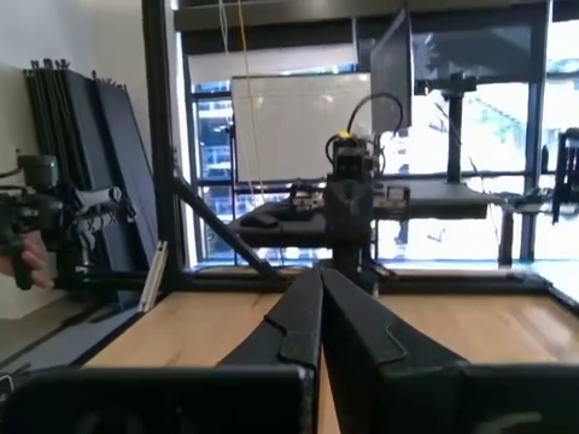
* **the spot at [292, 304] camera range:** 0.08 m
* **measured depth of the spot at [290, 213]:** 1.22 m
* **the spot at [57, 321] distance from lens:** 2.65 m
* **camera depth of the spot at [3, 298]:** 2.63 m
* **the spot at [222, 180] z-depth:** 3.62 m
